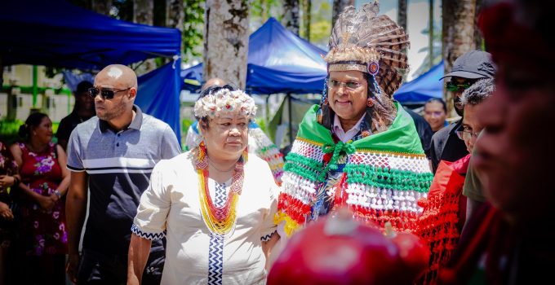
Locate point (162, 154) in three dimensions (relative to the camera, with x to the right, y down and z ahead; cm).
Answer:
(-84, 9, 385)

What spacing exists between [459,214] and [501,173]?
6.30 feet

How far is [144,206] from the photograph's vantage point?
306 cm

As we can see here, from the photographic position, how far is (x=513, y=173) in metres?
1.01

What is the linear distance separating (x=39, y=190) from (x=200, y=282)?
3.23m

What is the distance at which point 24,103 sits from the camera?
26.8 meters

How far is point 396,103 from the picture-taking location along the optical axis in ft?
10.5

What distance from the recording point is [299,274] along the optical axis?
46.4 inches

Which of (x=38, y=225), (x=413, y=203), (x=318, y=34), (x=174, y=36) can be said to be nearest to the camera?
(x=413, y=203)

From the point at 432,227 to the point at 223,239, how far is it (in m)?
1.15

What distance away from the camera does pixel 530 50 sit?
1.00m

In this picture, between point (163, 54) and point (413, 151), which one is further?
point (163, 54)

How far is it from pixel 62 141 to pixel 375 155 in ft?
14.2

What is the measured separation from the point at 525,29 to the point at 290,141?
1143cm

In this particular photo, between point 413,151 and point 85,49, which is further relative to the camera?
point 85,49

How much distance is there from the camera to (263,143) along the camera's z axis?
5004 millimetres

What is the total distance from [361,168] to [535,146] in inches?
75.8

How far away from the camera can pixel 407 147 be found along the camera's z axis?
9.58 ft

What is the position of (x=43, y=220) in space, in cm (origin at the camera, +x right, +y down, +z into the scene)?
(-242, 81, 546)

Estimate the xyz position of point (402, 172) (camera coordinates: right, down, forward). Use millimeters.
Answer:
(682, 162, 2873)

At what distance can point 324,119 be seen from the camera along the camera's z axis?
3244 mm

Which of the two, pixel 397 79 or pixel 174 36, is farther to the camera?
pixel 174 36

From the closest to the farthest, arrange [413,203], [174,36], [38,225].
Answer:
[413,203], [38,225], [174,36]
